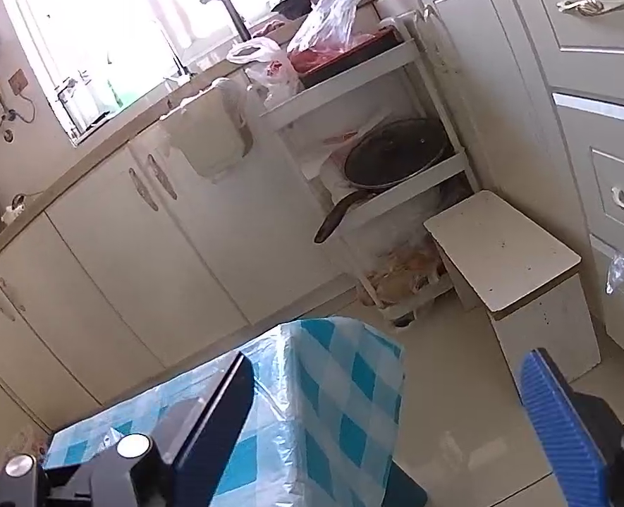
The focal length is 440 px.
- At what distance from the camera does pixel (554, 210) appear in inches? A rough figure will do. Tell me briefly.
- 25 inches from the camera.
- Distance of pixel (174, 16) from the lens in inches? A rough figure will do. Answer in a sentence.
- It's roughly 58 inches from the lens.
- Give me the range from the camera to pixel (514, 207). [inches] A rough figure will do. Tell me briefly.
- 32 inches from the camera.
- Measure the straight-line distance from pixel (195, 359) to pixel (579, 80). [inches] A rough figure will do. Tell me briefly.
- ~52 inches
